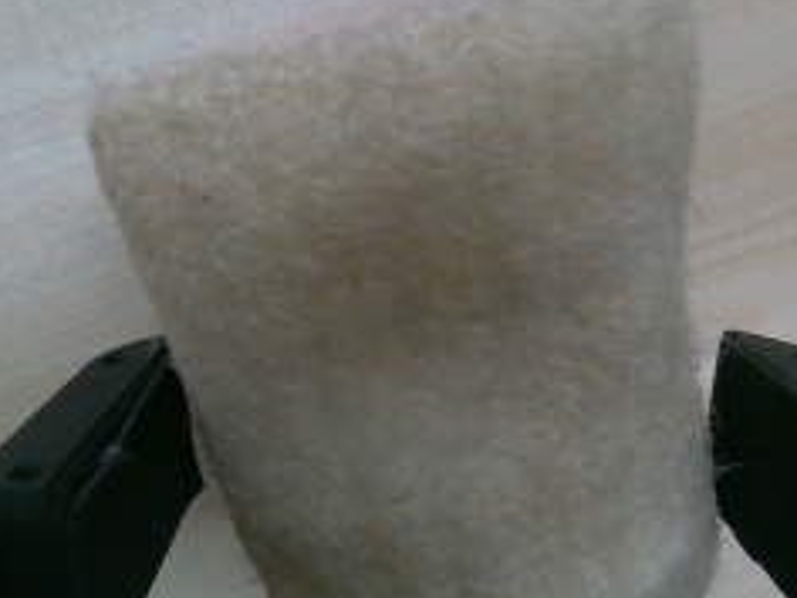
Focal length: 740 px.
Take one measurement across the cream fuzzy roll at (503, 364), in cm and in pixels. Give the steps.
Real size ~ 4.6 cm
Opposite edges: (205, 438), (687, 319)
Size in the image = sqrt((687 - 205)**2 + (438 - 319)**2) = 496 px
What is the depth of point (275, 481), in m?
0.068
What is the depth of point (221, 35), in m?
0.116
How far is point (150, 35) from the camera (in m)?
0.114
